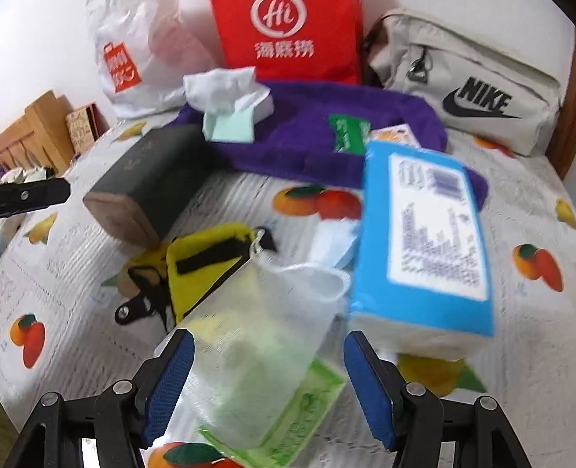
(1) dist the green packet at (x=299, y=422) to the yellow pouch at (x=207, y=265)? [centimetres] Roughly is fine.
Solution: 13 cm
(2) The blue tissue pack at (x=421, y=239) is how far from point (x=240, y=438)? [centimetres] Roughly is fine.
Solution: 15 cm
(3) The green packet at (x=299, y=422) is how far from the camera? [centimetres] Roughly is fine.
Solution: 12 cm
